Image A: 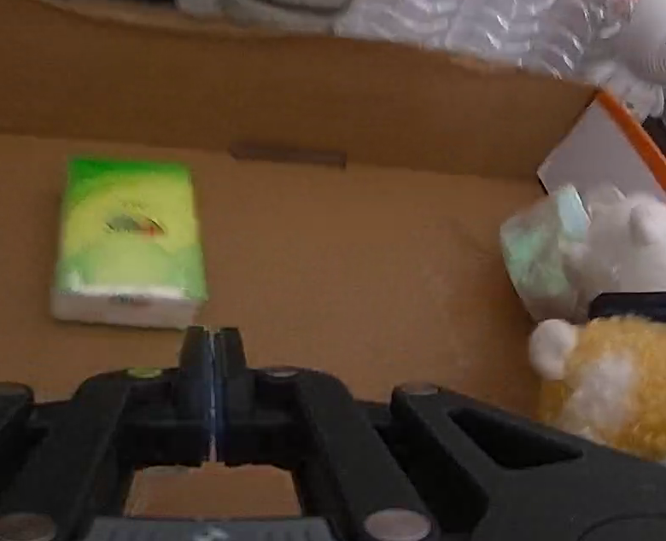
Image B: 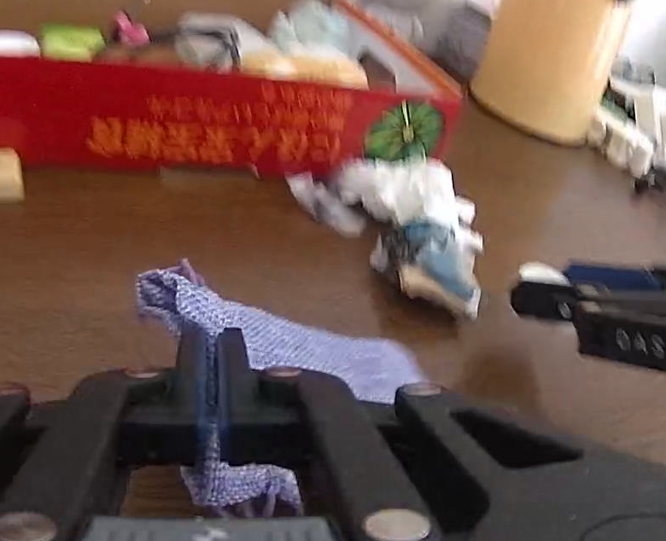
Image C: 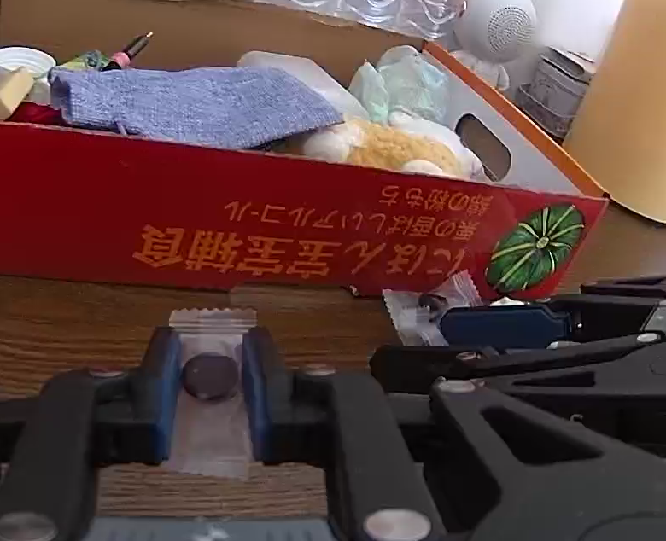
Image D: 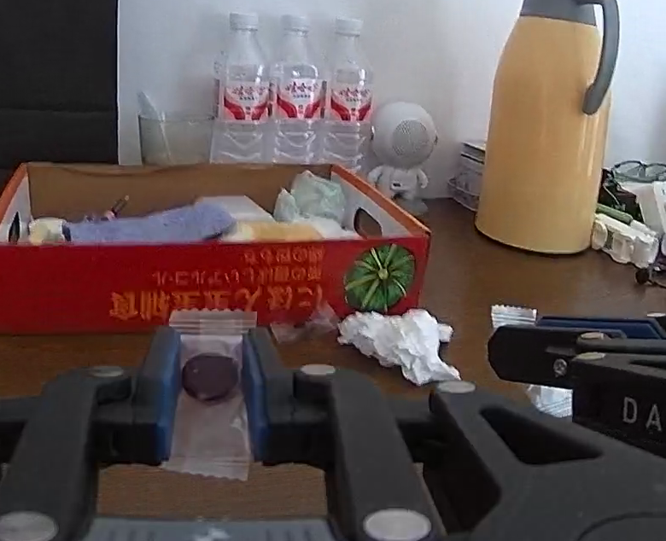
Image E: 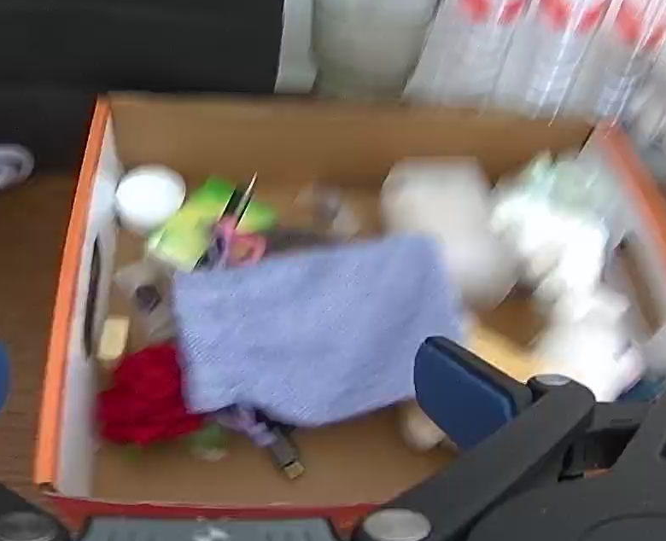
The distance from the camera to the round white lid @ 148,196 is 0.377 m.
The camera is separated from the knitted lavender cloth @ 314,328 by 0.316 m.
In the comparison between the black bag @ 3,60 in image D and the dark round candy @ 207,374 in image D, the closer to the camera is the dark round candy.
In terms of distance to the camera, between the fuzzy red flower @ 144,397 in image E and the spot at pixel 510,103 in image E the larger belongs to the spot at pixel 510,103 in image E.
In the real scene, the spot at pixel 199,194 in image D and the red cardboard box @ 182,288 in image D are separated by 0.229 m, point to point.
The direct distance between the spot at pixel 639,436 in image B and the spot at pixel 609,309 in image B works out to 0.113 m.
